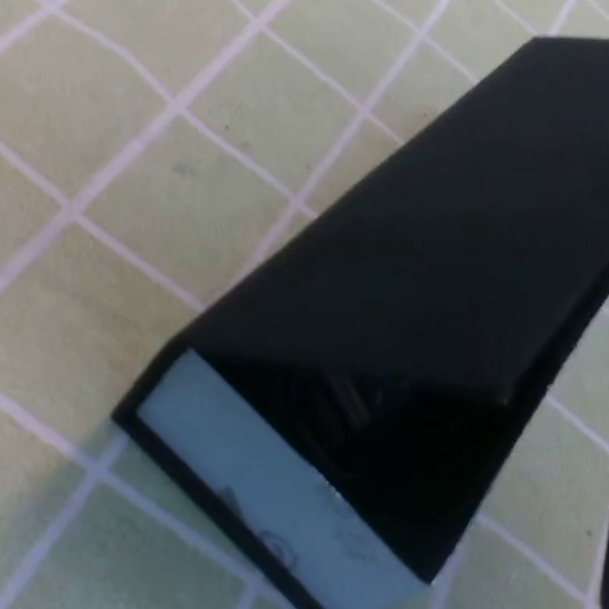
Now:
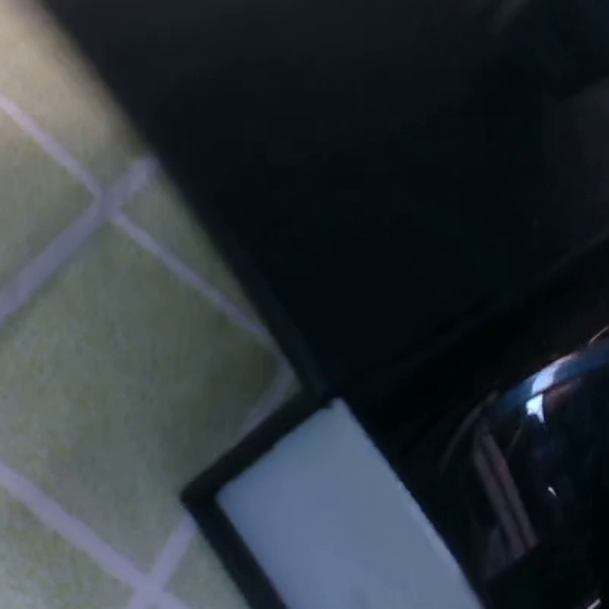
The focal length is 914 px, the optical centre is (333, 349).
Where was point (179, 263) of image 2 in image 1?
[125, 247]
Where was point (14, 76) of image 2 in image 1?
[1, 121]
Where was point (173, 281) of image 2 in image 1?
[120, 261]
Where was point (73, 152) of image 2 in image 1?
[45, 173]
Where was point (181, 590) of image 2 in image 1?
[120, 471]
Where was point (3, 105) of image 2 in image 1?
out of view
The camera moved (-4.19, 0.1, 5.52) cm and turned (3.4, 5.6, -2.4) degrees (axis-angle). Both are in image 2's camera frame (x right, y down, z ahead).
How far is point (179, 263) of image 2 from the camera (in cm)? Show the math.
Match in image 1: (125, 247)
Lens distortion: small
With the camera's turn undone = (125, 247) rotated by (-3.4, -5.6, 2.4) degrees = (33, 289)
Parallax in x = 33 − 179 = -146 px
Pixels from centre = 33 − 333 = -300 px
Depth = (focal length × move right − pixels from centre × move ahead) ÷ parallax = (914 × (-4.19) − (-300) × 5.52) ÷ (-146) = (-3829.66 − (-1656)) ÷ (-146) = -2173.66 ÷ (-146) = 14.9 cm
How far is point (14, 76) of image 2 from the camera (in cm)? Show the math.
Match in image 1: (1, 121)
Lens distortion: small
With the camera's turn undone = (1, 121) rotated by (-3.4, -5.6, 2.4) degrees = (-90, 154)
Parallax in x = -90 − 14 = -104 px
Pixels from centre = -90 − 333 = -423 px
Depth = (focal length × move right − pixels from centre × move ahead) ÷ parallax = (914 × (-4.19) − (-423) × 5.52) ÷ (-104) = (-3829.66 − (-2334.96)) ÷ (-104) = -1494.7 ÷ (-104) = 14.4 cm
